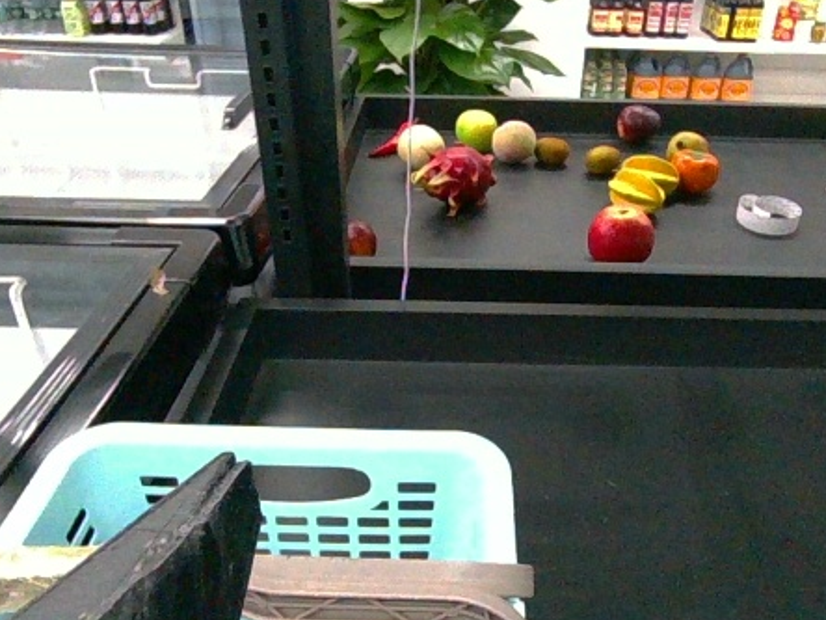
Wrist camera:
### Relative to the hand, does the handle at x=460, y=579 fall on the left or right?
Left

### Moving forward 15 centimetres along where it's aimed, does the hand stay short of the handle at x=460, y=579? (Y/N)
N

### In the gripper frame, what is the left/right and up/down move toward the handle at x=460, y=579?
1.4 centimetres to the left, 13.6 centimetres down

